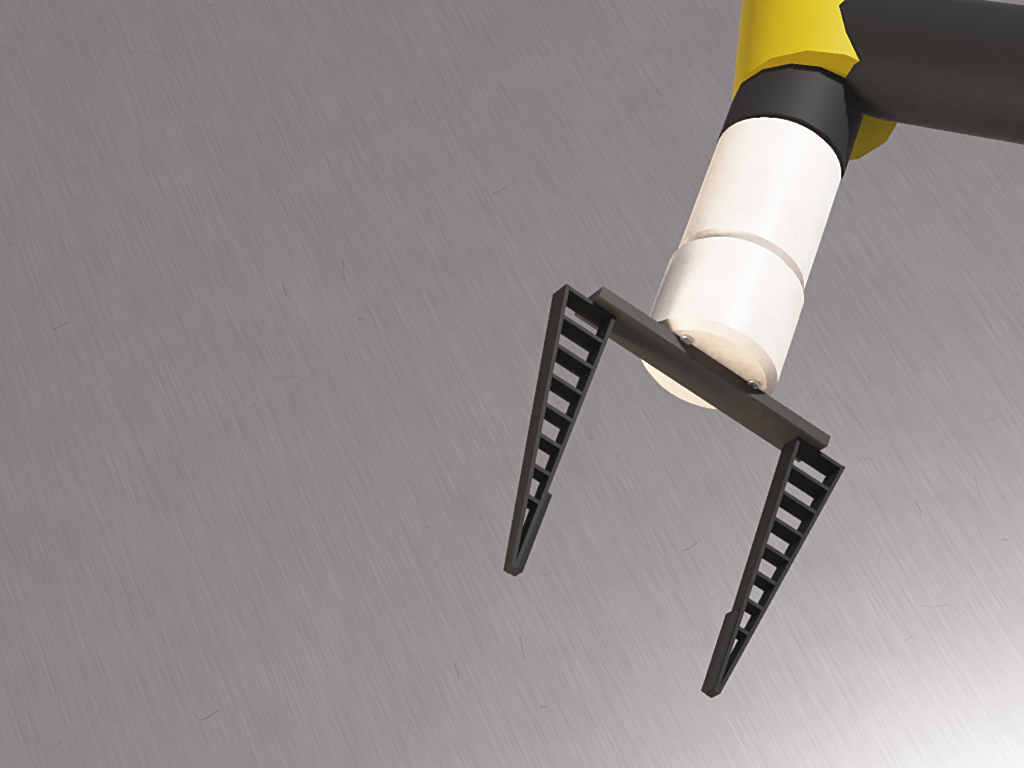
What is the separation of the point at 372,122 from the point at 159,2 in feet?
0.79

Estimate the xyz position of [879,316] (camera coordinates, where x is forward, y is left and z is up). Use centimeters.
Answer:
(197.4, -29.9, 5.5)

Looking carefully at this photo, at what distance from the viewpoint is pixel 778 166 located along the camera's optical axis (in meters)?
1.00

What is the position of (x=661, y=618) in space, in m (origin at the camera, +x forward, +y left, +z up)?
(1.805, -0.111, -0.175)

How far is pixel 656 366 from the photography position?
0.97 metres

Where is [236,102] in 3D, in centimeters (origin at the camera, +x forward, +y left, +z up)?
(210.3, 23.9, 24.4)

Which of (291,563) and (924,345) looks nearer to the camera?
(291,563)

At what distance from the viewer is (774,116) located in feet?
3.35

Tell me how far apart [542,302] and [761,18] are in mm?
929

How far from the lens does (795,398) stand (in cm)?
192.5

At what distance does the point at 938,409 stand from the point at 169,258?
2.093 feet

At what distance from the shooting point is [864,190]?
2.05 metres

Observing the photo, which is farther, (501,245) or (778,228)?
(501,245)

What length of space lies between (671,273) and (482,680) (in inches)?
32.82

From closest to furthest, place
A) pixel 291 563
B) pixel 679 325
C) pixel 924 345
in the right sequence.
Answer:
1. pixel 679 325
2. pixel 291 563
3. pixel 924 345

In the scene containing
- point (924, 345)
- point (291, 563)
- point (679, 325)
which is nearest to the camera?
point (679, 325)

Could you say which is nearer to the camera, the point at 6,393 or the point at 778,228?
the point at 778,228

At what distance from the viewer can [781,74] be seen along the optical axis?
3.393ft

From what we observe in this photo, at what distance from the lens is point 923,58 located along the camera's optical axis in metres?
1.01

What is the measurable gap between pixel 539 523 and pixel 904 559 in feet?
3.21

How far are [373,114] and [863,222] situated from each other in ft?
1.41

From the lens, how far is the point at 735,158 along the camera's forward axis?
1.01 metres

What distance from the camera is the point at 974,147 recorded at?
6.833 feet
